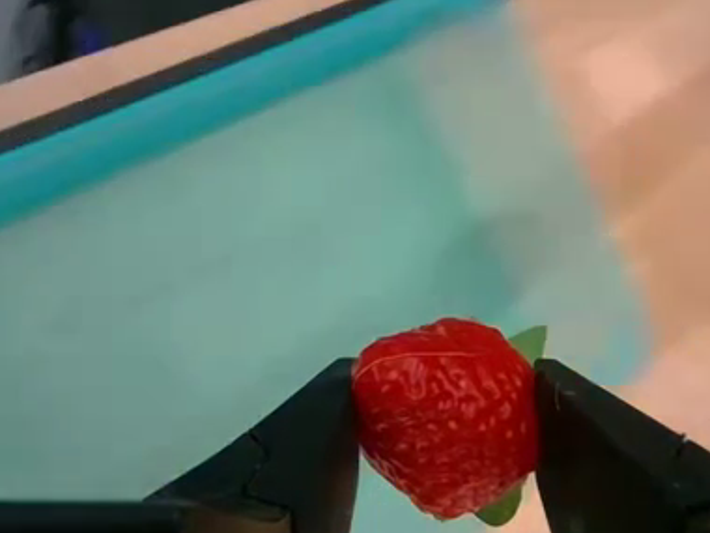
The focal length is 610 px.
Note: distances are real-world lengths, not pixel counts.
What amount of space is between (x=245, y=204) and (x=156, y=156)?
0.039 metres

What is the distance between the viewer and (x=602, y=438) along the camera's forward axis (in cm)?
7.1

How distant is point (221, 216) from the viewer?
24.7cm

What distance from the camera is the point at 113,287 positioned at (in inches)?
8.90

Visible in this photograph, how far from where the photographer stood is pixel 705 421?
1.304ft

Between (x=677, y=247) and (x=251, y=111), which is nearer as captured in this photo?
(x=251, y=111)

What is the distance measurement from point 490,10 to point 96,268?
239 mm

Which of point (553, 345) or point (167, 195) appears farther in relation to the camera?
point (553, 345)

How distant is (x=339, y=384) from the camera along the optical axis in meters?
0.091

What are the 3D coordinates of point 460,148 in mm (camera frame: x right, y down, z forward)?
(54, -60, 308)

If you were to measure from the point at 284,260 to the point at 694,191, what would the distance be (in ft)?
1.009

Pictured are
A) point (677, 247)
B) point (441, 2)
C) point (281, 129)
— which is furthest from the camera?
point (677, 247)

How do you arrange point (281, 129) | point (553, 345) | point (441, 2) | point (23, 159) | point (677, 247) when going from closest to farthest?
point (23, 159) → point (281, 129) → point (441, 2) → point (553, 345) → point (677, 247)

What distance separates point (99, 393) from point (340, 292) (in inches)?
4.14

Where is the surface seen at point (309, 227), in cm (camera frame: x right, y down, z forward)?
(-2.0, -1.7, 26.6)

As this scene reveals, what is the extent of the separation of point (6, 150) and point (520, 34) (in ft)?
0.854

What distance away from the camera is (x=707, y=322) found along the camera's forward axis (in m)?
0.406

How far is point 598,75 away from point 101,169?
0.958 ft

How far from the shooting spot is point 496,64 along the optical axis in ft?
1.065

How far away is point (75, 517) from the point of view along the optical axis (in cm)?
3.6

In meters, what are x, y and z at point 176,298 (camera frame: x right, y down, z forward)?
(-0.069, 0.012, 0.237)

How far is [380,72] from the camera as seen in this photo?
0.287 meters

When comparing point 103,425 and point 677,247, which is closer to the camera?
point 103,425
